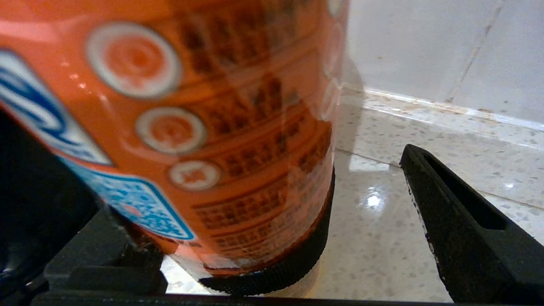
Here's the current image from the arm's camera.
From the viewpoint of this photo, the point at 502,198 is 15.3 centimeters away.
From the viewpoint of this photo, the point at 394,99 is 20.1 centimeters away.
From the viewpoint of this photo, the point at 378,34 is 18.1 centimeters away.
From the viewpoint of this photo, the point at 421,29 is 16.8 centimeters away.
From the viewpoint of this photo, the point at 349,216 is 15.7 centimeters away.
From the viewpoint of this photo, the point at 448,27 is 16.1 centimeters away.
